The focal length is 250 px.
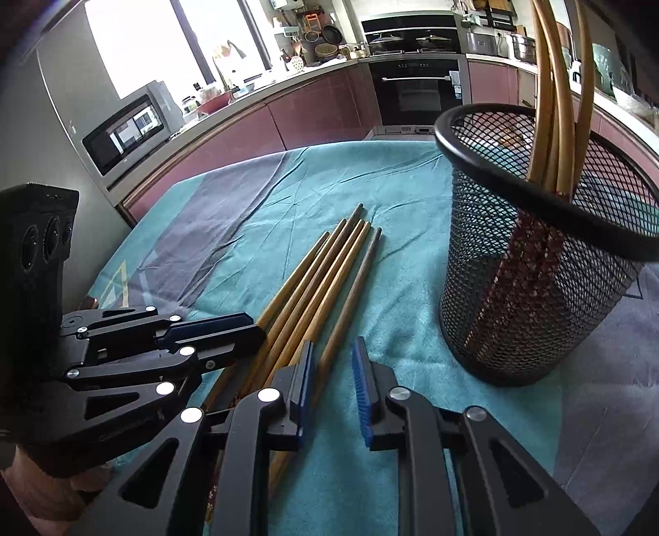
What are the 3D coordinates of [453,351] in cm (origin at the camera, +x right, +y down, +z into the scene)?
(5.8, 3.2, 10.8)

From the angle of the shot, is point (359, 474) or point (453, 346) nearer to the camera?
point (359, 474)

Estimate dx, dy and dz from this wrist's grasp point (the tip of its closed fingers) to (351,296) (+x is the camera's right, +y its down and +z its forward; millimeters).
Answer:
(10, -30, 9)

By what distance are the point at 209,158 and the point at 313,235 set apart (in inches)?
27.92

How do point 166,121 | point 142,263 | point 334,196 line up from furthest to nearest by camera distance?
point 166,121 → point 142,263 → point 334,196

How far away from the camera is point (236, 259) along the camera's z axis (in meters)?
0.196

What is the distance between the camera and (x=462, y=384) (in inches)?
3.85

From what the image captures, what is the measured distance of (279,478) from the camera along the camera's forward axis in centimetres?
8.9

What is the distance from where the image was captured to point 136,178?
1.570 feet

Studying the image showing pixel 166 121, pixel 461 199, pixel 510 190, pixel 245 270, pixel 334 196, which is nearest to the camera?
pixel 510 190

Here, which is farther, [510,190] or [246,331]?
[246,331]

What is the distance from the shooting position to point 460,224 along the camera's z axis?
0.245 ft

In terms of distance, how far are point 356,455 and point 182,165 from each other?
2.593ft

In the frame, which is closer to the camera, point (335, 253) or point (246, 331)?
point (246, 331)

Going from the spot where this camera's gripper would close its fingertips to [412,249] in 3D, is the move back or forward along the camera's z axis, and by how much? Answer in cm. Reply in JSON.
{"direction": "forward", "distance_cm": 2.4}

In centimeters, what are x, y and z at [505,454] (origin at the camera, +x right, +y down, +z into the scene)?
(4.9, 4.8, 4.7)

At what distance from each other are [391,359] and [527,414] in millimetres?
75

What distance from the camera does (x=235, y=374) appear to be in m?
0.120

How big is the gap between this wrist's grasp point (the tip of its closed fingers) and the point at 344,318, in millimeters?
20

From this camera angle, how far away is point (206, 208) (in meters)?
0.280

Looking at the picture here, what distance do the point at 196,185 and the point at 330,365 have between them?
377mm

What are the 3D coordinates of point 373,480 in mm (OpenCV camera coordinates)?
(18, 82, 82)

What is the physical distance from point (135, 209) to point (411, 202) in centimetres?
65.9

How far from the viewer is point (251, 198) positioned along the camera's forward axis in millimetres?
255

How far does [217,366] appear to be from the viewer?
3.99 inches

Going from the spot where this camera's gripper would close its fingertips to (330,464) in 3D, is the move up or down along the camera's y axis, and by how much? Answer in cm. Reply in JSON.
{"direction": "down", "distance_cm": 4.2}

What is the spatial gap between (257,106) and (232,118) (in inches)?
5.80
